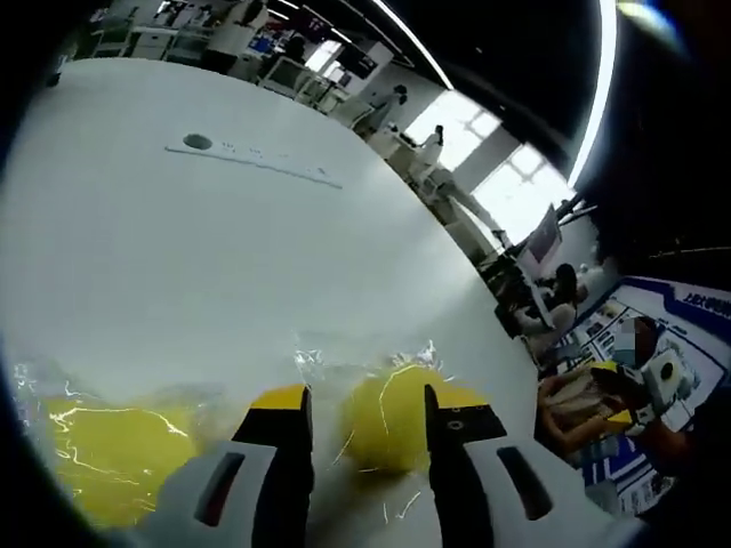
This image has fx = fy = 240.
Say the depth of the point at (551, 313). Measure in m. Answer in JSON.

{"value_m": 1.266}

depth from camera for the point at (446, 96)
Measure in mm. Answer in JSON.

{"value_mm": 4246}

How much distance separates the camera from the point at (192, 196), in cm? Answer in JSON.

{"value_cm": 16.0}

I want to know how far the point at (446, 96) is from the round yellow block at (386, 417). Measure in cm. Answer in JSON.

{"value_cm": 610.6}

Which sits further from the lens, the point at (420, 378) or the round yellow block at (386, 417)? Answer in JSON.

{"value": "point at (420, 378)"}

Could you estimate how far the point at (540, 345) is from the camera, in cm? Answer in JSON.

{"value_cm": 135.5}

